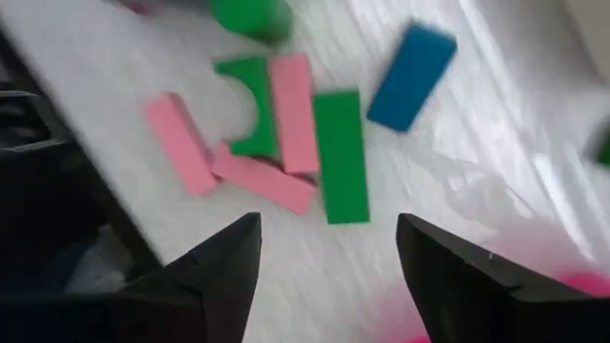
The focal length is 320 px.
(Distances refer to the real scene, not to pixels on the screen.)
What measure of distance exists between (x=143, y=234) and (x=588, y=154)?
1.099 ft

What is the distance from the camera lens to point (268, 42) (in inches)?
7.83

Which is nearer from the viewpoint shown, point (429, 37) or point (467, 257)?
point (467, 257)

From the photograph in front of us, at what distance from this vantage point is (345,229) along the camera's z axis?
0.780 feet

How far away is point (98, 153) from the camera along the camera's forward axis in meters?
0.26

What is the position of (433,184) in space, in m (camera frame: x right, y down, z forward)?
(0.089, 0.009, 0.217)

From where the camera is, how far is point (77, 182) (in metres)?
0.27

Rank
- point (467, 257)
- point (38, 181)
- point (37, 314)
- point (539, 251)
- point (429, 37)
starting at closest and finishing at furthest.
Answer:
point (37, 314)
point (467, 257)
point (429, 37)
point (539, 251)
point (38, 181)

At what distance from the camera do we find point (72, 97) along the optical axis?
0.822ft

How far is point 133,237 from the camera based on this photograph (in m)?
0.28

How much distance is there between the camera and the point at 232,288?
0.07 meters

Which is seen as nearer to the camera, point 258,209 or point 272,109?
point 272,109

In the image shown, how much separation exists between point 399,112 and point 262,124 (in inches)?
3.50

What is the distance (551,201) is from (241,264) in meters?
0.22

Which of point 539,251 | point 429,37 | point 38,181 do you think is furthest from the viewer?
point 38,181

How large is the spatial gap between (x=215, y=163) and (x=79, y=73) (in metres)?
0.14

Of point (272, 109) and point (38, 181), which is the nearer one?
point (272, 109)

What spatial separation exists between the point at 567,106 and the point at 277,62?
180mm

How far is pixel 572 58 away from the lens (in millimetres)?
183

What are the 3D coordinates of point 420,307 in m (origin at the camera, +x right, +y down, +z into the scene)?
(0.034, 0.040, 0.091)

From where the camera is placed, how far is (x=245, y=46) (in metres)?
0.21

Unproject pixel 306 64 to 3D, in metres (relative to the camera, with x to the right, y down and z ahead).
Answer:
(0.001, -0.066, 0.195)

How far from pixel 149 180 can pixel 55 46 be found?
125 mm
